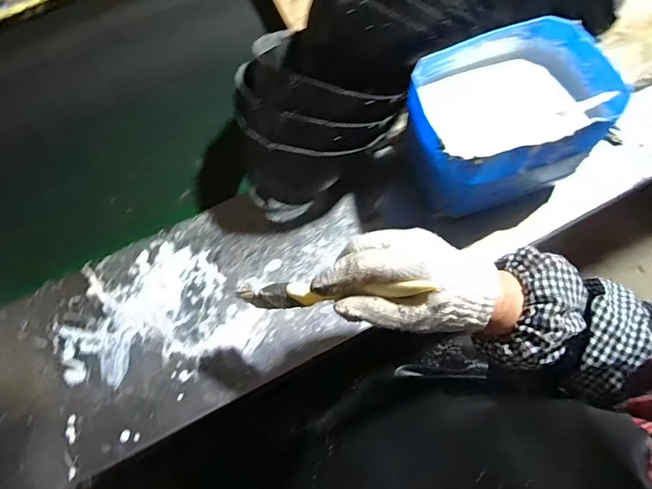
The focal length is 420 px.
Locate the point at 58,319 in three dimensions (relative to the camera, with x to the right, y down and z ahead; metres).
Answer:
(-0.300, 0.084, 0.470)

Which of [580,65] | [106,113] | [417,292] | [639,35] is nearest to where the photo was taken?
[417,292]

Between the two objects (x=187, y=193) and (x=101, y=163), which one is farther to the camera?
(x=101, y=163)

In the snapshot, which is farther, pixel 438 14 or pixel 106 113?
pixel 106 113

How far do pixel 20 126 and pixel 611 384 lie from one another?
0.735 m

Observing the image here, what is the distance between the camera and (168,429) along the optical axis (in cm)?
42.1

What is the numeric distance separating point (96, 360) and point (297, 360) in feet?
0.707

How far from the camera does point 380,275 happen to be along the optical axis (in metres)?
0.297

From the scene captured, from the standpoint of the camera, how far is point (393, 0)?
424 mm

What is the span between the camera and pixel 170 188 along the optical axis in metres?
0.673

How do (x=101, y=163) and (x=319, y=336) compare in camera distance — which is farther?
(x=101, y=163)

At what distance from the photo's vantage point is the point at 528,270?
12.96 inches

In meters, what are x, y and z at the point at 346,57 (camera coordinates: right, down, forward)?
(0.023, -0.208, 0.464)

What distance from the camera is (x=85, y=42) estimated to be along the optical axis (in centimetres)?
62.8

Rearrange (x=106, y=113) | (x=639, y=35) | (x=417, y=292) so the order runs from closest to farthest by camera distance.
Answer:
(x=417, y=292), (x=639, y=35), (x=106, y=113)

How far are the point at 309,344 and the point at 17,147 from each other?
0.482m

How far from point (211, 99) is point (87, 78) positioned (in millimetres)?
184

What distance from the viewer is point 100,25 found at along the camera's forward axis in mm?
642

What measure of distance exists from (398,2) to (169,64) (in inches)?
16.73

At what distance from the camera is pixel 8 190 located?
562mm

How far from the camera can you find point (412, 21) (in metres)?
0.433

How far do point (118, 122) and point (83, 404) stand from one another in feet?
1.362

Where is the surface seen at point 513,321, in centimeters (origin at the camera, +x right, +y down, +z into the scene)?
(14.1, 5.8, 31.5)
